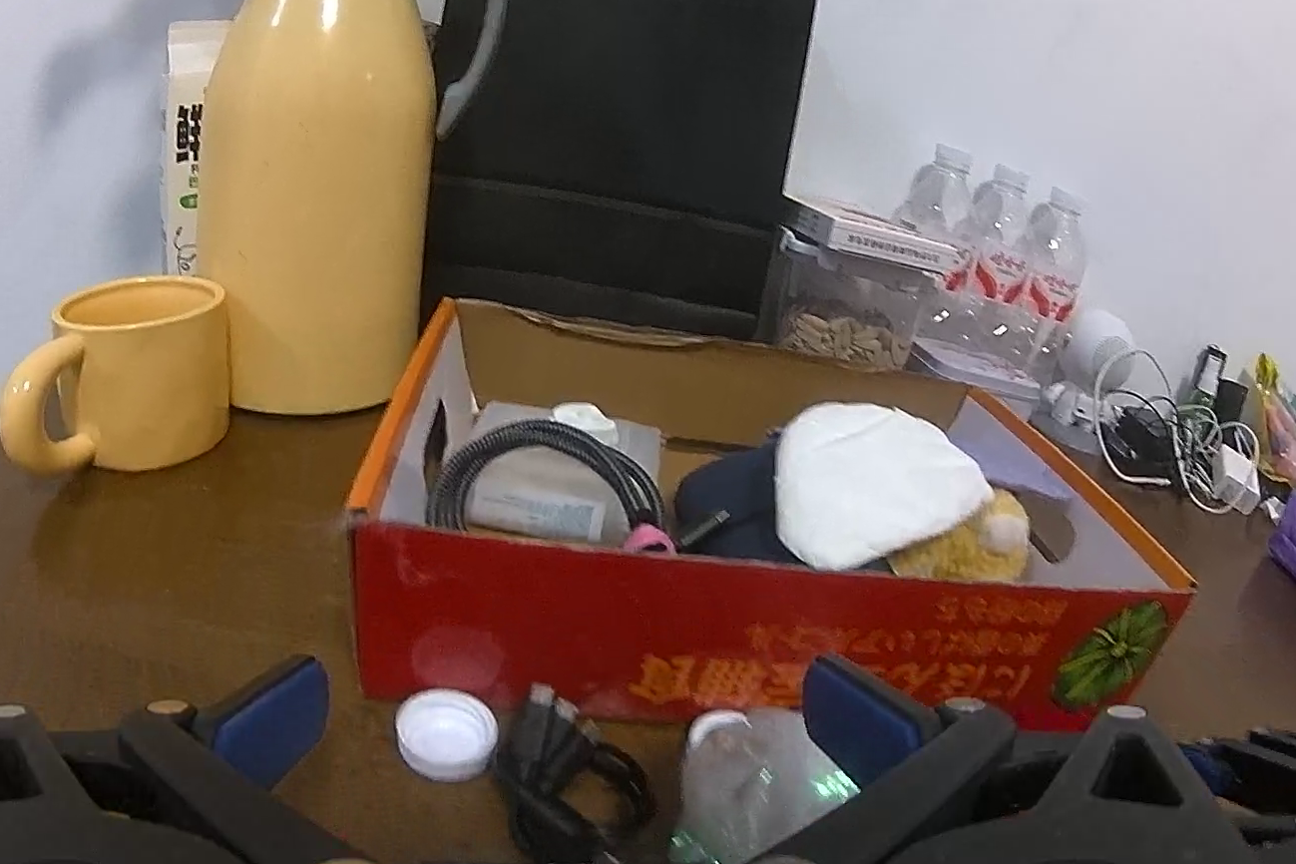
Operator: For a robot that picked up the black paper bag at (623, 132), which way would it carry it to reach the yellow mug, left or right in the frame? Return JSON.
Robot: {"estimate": "left"}
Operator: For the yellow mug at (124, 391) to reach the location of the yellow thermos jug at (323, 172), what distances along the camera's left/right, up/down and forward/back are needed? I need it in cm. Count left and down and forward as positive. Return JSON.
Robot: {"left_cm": -8.3, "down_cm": -11.6, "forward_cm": 4.1}
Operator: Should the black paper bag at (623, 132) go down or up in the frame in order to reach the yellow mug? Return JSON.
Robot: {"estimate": "down"}
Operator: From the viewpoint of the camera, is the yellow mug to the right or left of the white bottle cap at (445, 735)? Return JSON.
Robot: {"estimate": "left"}
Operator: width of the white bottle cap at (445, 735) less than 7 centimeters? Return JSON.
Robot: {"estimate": true}
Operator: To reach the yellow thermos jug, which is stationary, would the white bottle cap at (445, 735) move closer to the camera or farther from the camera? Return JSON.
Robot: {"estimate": "farther"}
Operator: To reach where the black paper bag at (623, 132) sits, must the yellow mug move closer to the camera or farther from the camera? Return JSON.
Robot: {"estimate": "farther"}
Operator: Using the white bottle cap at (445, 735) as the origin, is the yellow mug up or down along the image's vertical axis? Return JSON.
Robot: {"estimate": "up"}
